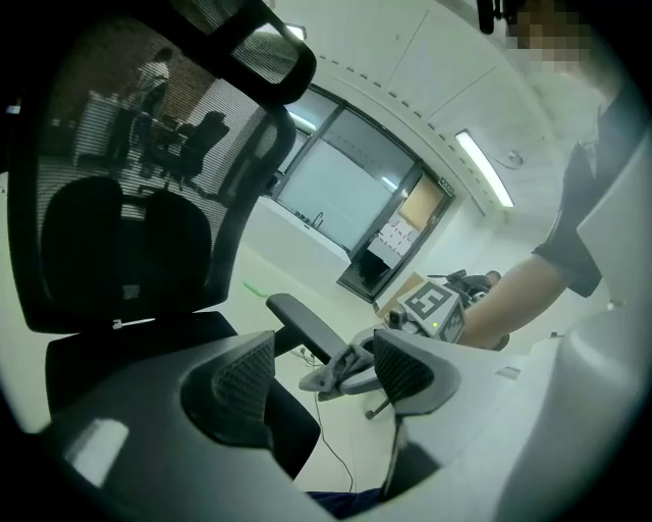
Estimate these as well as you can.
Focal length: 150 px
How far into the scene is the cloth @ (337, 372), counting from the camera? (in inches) Approximately 6.3 inches.
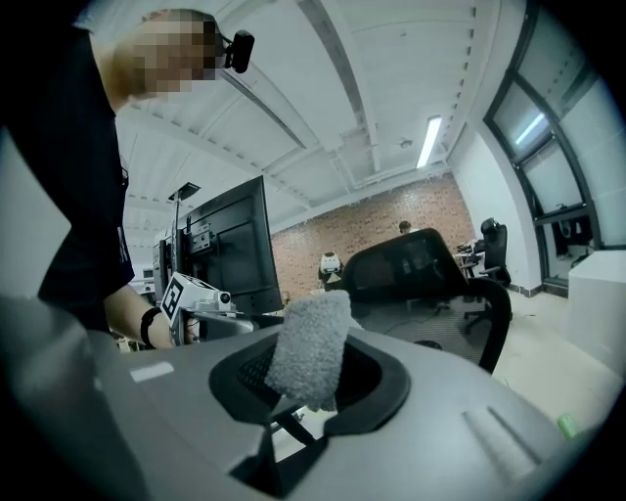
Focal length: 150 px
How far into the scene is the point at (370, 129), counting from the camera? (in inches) Approximately 63.2 inches.
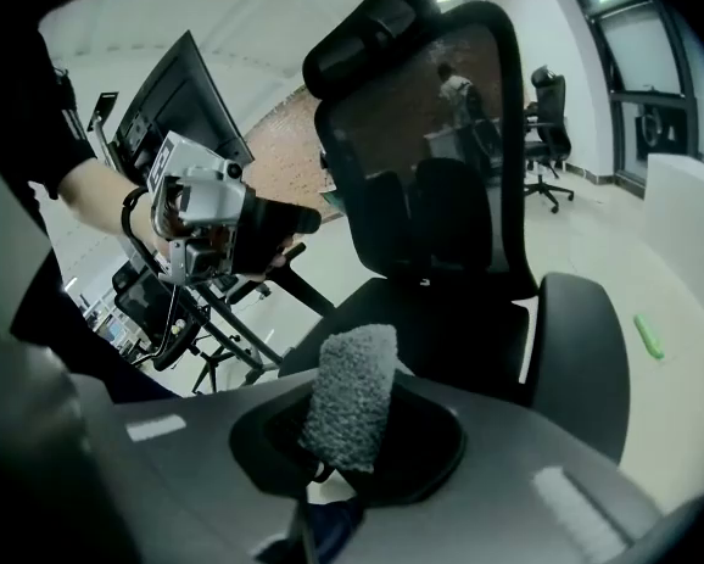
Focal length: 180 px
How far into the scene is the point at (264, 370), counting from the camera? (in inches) Approximately 41.9 inches.
